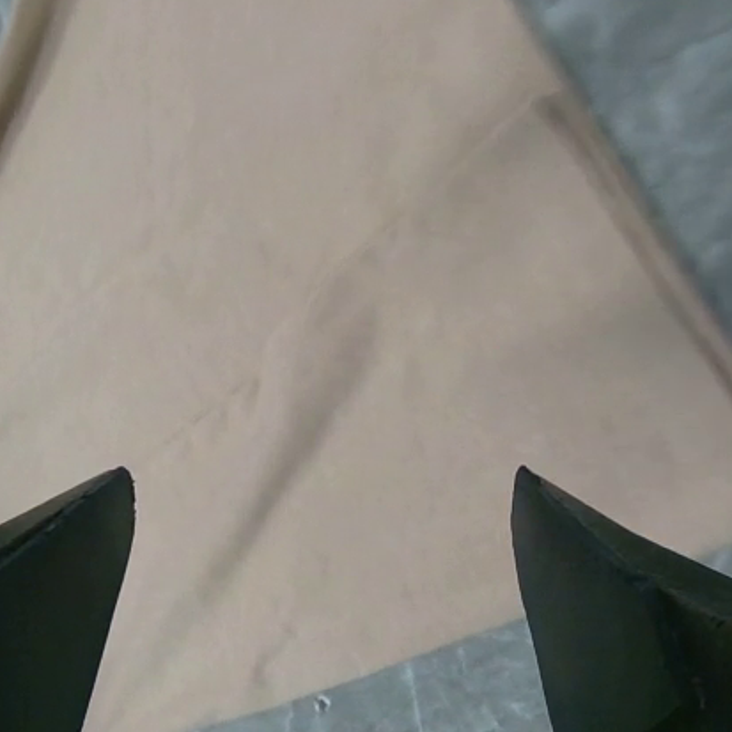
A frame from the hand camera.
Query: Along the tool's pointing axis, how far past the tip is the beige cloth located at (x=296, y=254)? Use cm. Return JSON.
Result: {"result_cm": 12.3}
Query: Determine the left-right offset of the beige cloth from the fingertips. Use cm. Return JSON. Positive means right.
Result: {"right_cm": -1.3}
